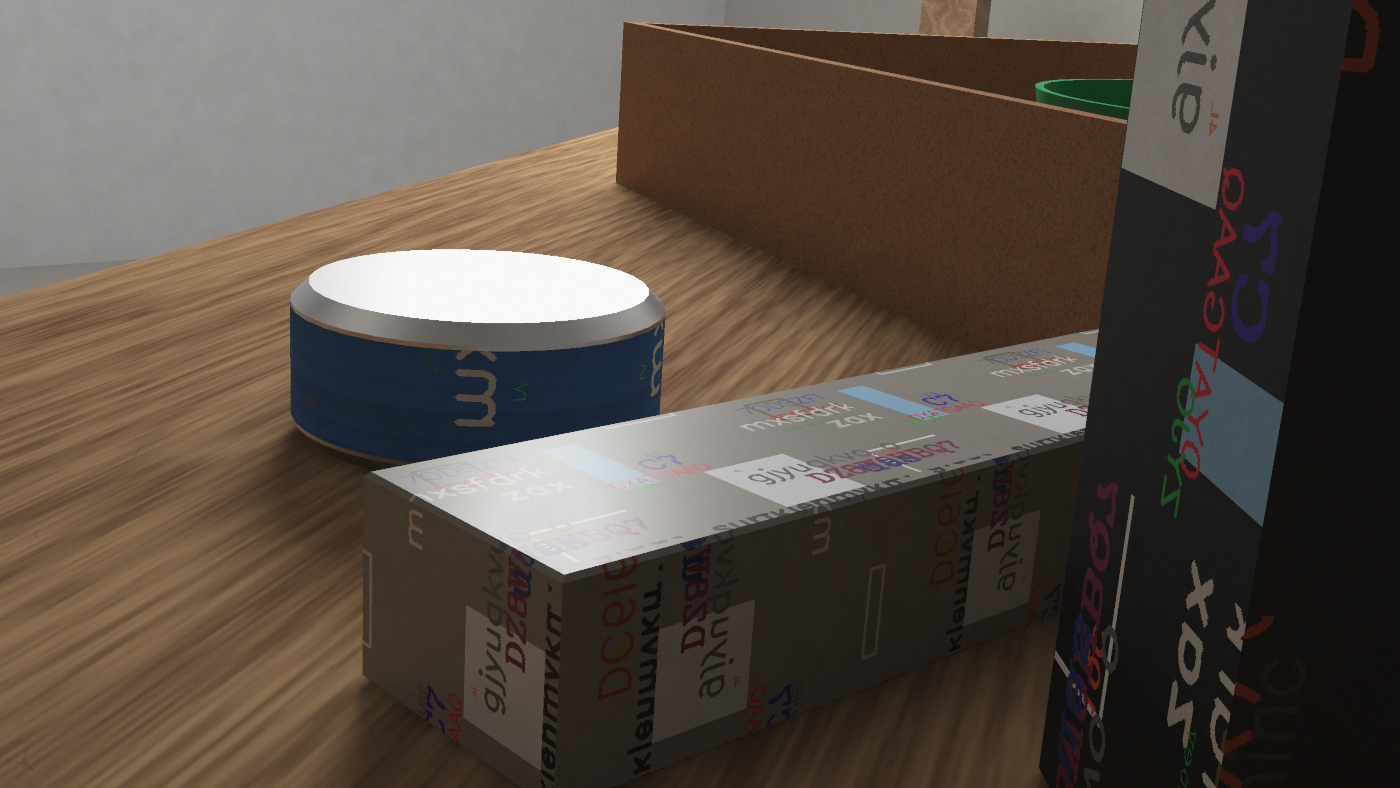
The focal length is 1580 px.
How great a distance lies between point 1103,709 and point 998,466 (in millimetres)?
65

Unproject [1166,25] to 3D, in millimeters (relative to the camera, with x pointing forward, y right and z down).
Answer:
(193, 57, -45)

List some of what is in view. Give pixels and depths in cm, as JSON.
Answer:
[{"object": "can", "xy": [467, 352], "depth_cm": 32.4}]

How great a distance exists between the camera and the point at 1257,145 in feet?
0.541

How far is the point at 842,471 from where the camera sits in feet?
0.822

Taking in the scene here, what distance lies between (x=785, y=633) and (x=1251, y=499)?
0.088 metres

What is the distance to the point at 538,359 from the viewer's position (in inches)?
12.90

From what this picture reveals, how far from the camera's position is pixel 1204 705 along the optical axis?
17.2 centimetres

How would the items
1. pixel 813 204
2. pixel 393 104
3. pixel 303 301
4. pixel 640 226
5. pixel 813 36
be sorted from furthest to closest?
pixel 393 104
pixel 813 36
pixel 640 226
pixel 813 204
pixel 303 301

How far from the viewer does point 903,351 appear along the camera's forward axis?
0.471m

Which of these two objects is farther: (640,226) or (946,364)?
(640,226)

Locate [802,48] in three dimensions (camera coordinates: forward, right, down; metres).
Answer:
(0.765, 0.050, -0.167)

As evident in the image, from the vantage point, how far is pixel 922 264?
503 mm

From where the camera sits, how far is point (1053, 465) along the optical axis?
27.3 cm

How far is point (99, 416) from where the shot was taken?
1.192 feet

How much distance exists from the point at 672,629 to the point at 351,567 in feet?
0.301

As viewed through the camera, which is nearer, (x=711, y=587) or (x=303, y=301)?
(x=711, y=587)

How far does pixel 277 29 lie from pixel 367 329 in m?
3.671
